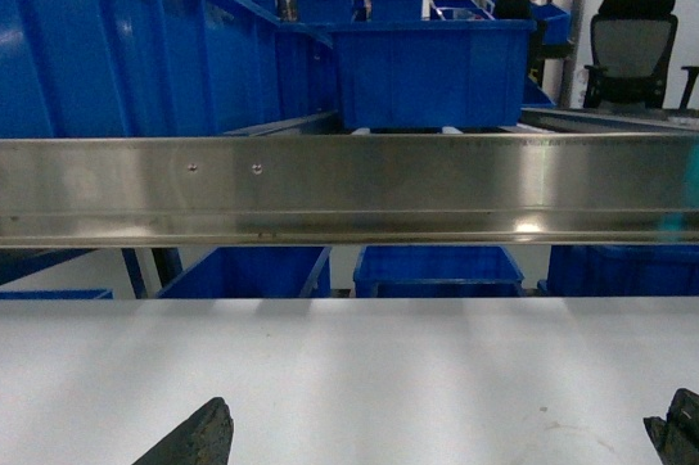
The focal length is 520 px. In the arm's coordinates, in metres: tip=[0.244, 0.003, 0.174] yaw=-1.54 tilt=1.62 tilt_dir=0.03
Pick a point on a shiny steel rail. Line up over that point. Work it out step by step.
Shiny steel rail: pixel (393, 186)
Where the gripper would land: below the picture
Offset right in the picture ≈ -0.016 m
Offset up in the picture ≈ 0.381 m
Picture right, in the arm's axes = (cos(yaw), sin(yaw)) = (cos(-1.54), sin(-1.54)) = (0.031, -1.000)
Picture up, in the arm's axes = (-sin(yaw), cos(yaw)) = (1.000, 0.031)
Move = offset right · picture right + offset up · picture up = -0.016 · (0.031, -1.000) + 0.381 · (1.000, 0.031) = (0.381, 0.028) m
New position = tip + move = (0.244, 0.003) + (0.381, 0.028) = (0.625, 0.031) m
Length of the move = √(0.381² + 0.028²) = 0.382 m
Lined up before moving (within 0.02 m)? 0.382 ≥ 0.02, so no
